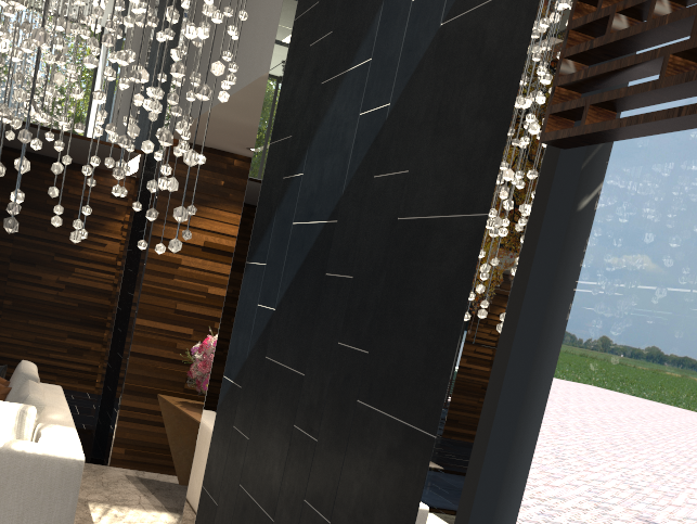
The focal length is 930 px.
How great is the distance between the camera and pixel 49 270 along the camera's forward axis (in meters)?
11.7

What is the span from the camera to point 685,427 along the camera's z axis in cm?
154

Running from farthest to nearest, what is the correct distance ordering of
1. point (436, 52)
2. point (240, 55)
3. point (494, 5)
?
point (240, 55)
point (436, 52)
point (494, 5)

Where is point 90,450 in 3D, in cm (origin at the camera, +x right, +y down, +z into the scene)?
(-236, 170, 828)

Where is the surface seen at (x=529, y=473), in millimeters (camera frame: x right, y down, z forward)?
(373, 432, 1909)

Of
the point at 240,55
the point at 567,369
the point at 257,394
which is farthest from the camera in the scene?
the point at 240,55

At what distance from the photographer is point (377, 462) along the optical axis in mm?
2622

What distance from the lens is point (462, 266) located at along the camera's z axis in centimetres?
243

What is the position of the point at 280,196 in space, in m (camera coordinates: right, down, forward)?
(-0.30, -0.27, 4.20)

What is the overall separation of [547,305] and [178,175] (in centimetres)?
622

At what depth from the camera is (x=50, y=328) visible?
38.3ft

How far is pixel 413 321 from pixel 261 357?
146 centimetres

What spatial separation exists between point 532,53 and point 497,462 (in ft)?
3.19

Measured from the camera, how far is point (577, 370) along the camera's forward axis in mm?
1854

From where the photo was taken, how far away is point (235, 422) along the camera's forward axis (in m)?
4.14

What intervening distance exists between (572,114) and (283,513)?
74.4 inches

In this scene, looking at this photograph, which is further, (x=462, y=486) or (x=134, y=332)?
(x=134, y=332)

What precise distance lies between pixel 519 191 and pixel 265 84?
10.4ft

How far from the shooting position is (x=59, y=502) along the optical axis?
478 cm

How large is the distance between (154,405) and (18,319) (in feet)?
14.6

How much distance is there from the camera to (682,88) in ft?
5.39

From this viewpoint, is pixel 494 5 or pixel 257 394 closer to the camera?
pixel 494 5

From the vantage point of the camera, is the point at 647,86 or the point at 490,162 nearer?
the point at 647,86
